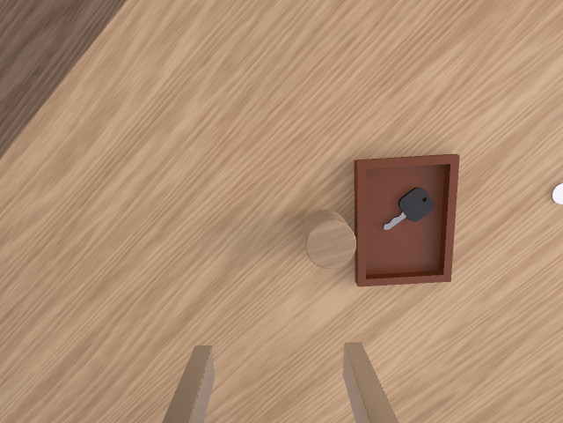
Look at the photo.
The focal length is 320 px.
Question: Estimate how far from the lens the tray at (407, 239) is.
Answer: 29.2 cm.

Question: Estimate how far from the lens the coin at (558, 194) is.
Answer: 28.3 cm.

Question: Estimate how far from the lens the key at (412, 207) is.
Answer: 28.1 cm.

Question: Estimate how far from the lens the cylinder at (328, 239) is.
Answer: 25.3 cm.

Question: Estimate how far from the lens the surface at (162, 104) is.
Answer: 26.7 cm.

Question: Estimate how far from the lens the surface at (476, 35) is.
Answer: 25.5 cm.

Question: Check whether the distance from the camera to the surface at (230, 382) exceeds 20 cm.
Answer: Yes.

Question: Estimate the true distance between the surface at (353, 267) and the key at (412, 207).
Answer: 7.7 cm.

